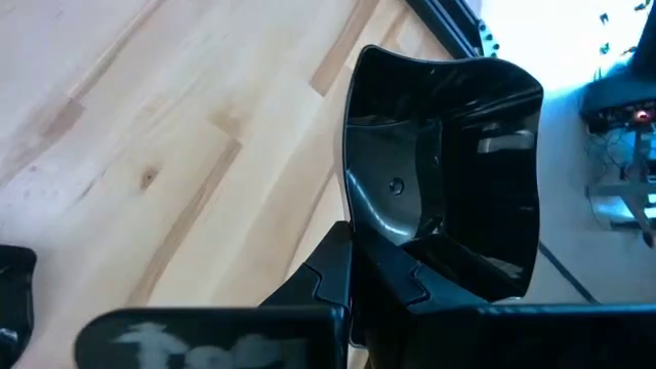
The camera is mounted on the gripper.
What is the range offset of the point at (627, 226) behind the point at (294, 260)?
=> 272 centimeters
What is the range offset of the point at (571, 189) behind the point at (524, 174)?
=> 246 centimeters
What is the range offset of the point at (193, 72) behind the point at (86, 69)?
=> 4 centimeters
Can you estimate how far the point at (627, 226) is from the point at (86, 69)?
=> 409 centimeters
Judging from the image, how far is the point at (524, 174) from the point at (571, 189)?
=> 307 centimeters
how far is the point at (294, 260) from the point at (543, 260) in real life
=> 251 centimeters
Is the point at (543, 260) less than 100 centimeters out from the lens? True or false?
=> false
